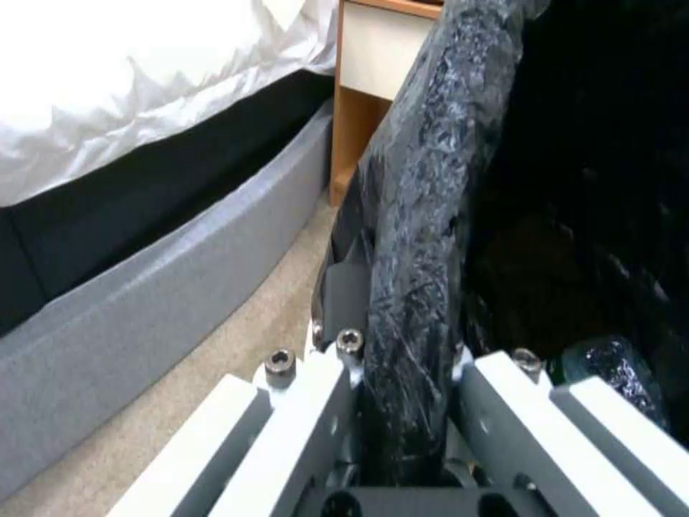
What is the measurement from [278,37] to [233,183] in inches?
9.11

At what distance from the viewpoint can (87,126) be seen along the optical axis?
1.300 feet

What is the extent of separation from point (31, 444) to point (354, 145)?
846 mm

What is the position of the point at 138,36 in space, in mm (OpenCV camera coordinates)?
(-253, -203, 426)

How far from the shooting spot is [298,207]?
2.883ft

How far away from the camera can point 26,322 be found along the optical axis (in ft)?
1.453

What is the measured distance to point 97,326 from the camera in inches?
19.45

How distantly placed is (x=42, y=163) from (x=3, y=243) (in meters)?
0.100

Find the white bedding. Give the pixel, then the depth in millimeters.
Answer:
(143, 78), 440 millimeters

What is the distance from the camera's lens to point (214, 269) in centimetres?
64.8

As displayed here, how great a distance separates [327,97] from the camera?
968 mm

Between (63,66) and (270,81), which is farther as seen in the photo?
(270,81)

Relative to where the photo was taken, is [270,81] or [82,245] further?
[270,81]

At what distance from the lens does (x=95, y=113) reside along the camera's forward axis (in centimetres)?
39.7

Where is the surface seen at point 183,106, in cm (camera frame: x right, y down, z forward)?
(-24.0, -16.8, 52.1)

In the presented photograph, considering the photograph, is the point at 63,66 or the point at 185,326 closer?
the point at 63,66

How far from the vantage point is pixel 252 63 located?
2.080ft

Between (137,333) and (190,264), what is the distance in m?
0.115
